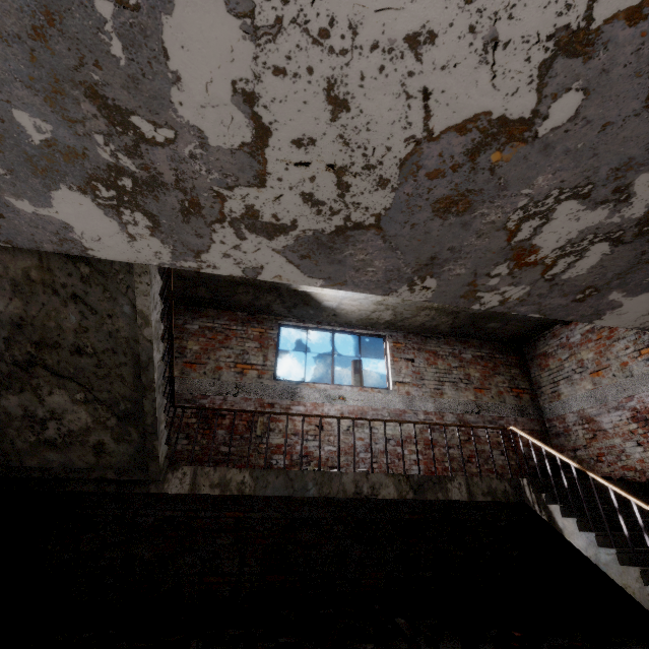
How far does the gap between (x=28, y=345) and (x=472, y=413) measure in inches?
300

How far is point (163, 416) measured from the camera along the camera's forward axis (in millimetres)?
3779

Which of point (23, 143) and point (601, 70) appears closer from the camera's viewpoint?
point (601, 70)

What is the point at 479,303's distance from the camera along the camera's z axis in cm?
328

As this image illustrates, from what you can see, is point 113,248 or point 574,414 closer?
point 113,248

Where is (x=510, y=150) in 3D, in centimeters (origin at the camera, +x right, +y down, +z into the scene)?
(107, -100, 187)

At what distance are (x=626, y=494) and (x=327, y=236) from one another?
448 cm

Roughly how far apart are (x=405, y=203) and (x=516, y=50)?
2.99 feet

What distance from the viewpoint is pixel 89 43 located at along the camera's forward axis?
57.5 inches

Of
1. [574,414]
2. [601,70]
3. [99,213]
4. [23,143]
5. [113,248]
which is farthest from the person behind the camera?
[574,414]

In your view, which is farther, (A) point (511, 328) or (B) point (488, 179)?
(A) point (511, 328)

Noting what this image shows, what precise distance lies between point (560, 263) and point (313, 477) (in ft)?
12.6

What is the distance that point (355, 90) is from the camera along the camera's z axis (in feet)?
5.28

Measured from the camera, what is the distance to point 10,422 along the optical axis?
348 cm

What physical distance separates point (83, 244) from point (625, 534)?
6621 millimetres

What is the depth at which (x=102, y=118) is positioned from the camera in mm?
1747

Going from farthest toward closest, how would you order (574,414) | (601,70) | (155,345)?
(574,414) > (155,345) > (601,70)

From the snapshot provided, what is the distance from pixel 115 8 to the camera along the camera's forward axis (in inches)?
53.3

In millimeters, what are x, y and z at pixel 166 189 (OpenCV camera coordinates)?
(-1044, -889, 2140)

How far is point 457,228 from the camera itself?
7.85 feet

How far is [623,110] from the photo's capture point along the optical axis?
1667mm

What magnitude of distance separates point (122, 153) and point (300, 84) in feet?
3.75

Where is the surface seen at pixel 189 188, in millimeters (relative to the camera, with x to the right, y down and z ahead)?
(-886, -892, 2131)
